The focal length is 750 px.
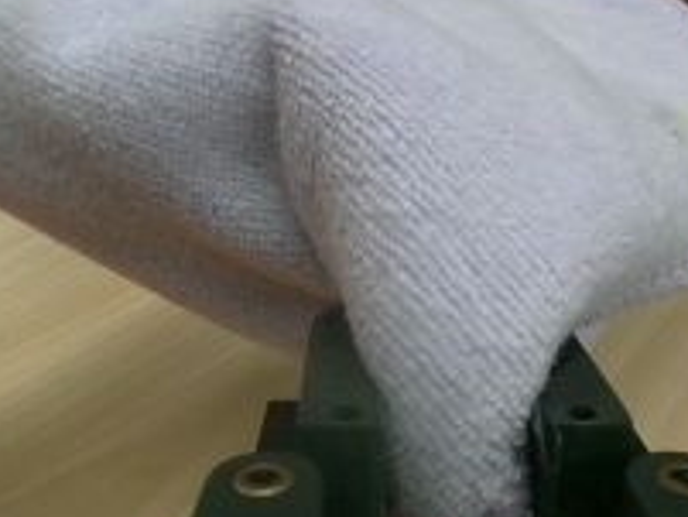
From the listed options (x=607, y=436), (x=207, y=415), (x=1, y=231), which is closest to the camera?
(x=607, y=436)

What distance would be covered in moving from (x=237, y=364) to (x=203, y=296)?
0.592 ft

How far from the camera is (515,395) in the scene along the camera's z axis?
0.085m

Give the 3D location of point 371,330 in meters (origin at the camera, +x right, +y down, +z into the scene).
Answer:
(0.003, 0.009, 0.091)

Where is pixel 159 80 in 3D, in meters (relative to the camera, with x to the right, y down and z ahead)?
(-0.025, -0.024, 0.103)

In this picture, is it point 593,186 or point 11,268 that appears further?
point 11,268

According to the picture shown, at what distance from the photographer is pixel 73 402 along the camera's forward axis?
0.279m

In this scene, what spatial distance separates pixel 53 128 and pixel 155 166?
0.031 m

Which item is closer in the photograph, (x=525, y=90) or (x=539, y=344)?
(x=539, y=344)

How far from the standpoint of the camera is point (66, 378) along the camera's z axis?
286 mm

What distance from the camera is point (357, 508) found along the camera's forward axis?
0.251 ft

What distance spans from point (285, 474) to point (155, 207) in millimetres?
56

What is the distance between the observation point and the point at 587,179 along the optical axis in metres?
0.100

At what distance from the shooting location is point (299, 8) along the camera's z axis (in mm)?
103

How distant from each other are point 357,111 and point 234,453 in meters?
0.212

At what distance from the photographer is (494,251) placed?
9.0 cm

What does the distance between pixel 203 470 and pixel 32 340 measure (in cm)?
8.8

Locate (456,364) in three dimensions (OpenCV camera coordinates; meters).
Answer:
(0.013, 0.013, 0.086)

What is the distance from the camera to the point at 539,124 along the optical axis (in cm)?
10.3

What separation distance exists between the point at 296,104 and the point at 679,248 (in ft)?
0.224

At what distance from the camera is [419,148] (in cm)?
9.3

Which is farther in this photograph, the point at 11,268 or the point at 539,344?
the point at 11,268

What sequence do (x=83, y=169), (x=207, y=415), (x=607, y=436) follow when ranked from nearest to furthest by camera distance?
(x=607, y=436) → (x=83, y=169) → (x=207, y=415)
